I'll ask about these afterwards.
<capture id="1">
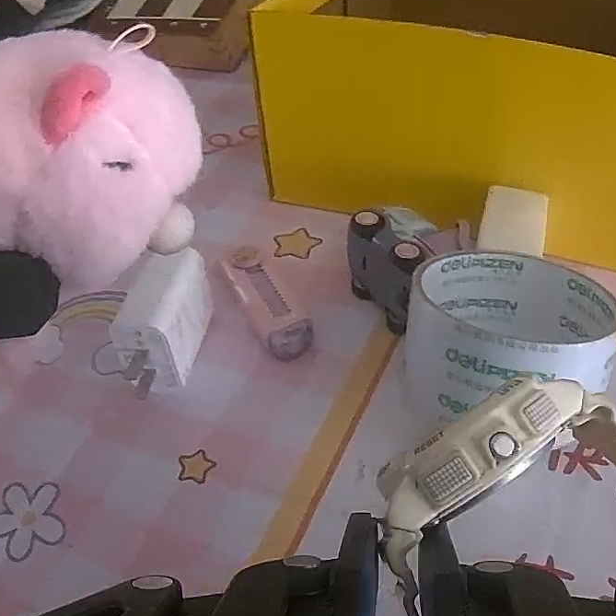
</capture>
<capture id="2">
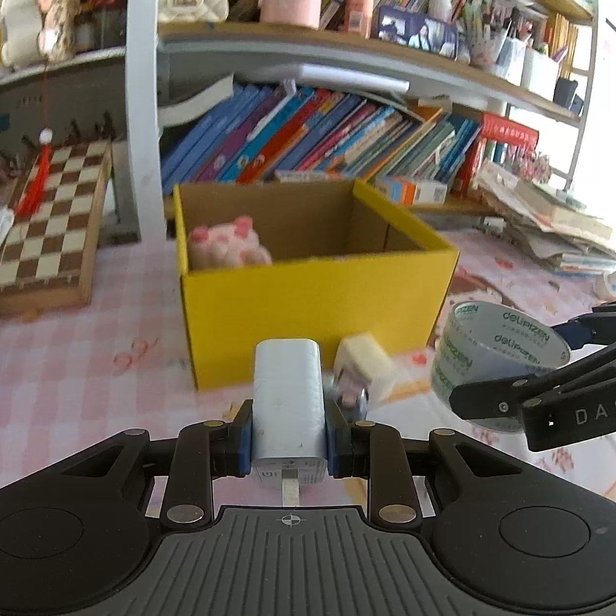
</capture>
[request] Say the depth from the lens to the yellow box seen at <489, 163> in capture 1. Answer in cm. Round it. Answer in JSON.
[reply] {"answer_cm": 32}
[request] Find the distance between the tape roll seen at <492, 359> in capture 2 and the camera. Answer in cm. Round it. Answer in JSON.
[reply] {"answer_cm": 16}
